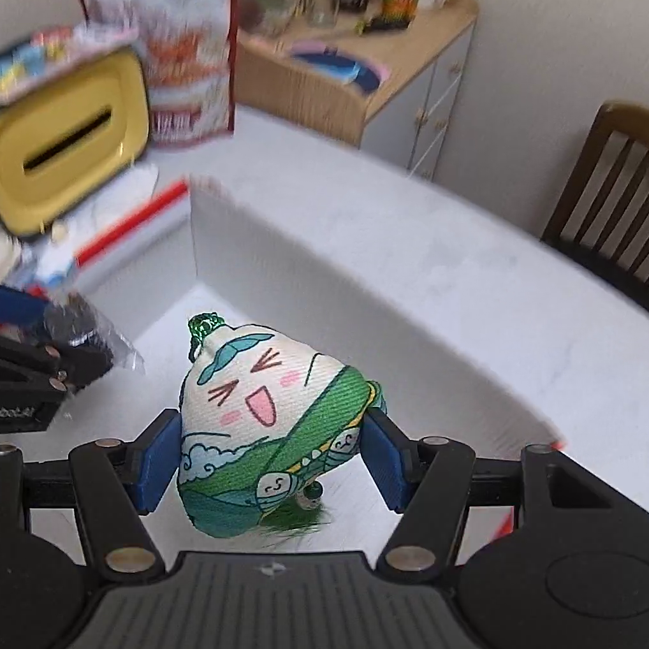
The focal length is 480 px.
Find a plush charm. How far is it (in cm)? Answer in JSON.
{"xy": [270, 410], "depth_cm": 11.7}
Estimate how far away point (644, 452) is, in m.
0.281
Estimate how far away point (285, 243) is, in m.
0.268
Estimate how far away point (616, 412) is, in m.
0.304
